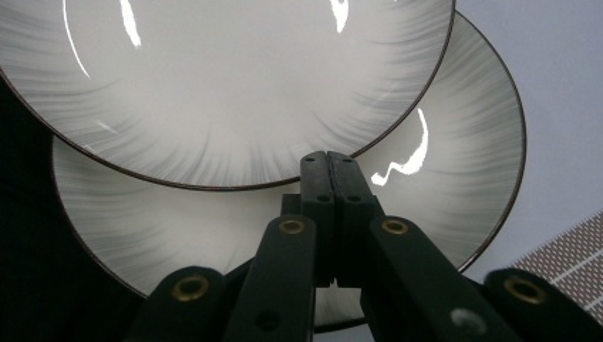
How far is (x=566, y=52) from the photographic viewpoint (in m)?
0.19

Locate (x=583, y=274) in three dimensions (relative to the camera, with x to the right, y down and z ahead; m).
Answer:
(0.117, 0.043, 0.127)

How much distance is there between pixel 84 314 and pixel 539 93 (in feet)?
0.93

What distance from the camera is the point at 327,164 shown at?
97 mm

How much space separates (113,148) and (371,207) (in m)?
0.10

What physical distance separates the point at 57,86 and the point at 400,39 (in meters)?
0.15

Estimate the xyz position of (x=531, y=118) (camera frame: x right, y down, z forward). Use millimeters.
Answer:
(123, -28, 164)

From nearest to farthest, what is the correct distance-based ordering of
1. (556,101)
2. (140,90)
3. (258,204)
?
(258,204) → (140,90) → (556,101)

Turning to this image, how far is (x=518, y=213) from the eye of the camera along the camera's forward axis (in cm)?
14.0

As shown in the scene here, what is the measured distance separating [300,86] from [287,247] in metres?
0.10

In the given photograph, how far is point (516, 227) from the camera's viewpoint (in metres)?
0.14

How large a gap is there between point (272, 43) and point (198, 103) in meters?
0.05

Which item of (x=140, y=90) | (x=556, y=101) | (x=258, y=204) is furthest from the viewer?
(x=556, y=101)

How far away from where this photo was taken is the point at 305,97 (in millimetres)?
149

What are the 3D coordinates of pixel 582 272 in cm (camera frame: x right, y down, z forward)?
(11.6, 4.2, 12.7)

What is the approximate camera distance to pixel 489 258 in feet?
0.43

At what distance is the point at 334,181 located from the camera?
85mm

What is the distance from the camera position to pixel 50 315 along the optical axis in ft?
0.56

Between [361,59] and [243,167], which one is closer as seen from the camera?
[243,167]

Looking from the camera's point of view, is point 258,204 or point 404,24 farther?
point 404,24

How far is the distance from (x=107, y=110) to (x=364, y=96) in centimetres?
11.3

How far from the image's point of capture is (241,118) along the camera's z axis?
144mm
